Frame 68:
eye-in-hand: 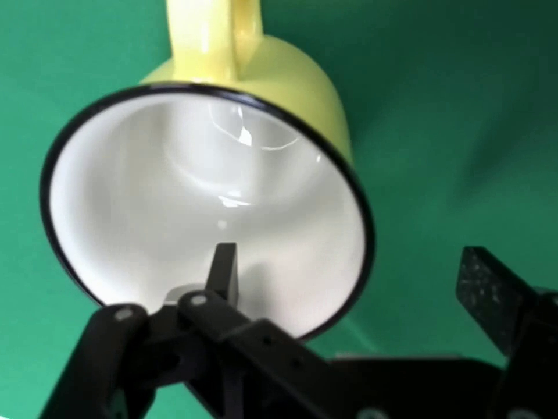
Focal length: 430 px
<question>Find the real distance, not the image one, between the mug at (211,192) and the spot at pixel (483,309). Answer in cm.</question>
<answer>11 cm</answer>
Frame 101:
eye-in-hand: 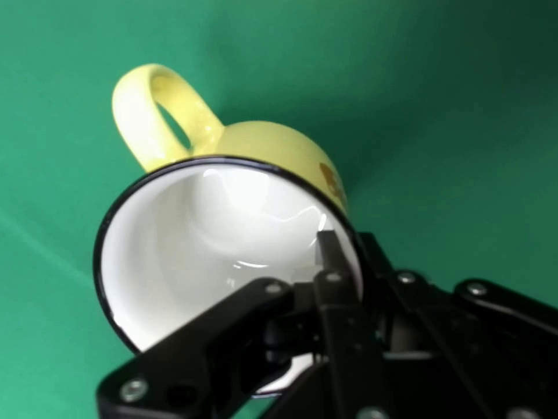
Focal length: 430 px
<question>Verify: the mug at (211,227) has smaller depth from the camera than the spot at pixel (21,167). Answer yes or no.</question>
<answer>yes</answer>
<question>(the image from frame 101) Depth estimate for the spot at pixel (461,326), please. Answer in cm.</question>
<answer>10 cm</answer>
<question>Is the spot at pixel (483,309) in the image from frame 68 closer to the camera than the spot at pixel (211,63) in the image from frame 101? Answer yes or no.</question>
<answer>yes</answer>
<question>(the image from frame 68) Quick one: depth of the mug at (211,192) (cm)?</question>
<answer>19 cm</answer>
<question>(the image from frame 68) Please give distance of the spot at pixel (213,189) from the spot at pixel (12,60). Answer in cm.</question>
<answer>11 cm</answer>
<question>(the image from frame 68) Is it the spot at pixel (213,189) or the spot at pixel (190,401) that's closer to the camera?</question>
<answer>the spot at pixel (213,189)</answer>
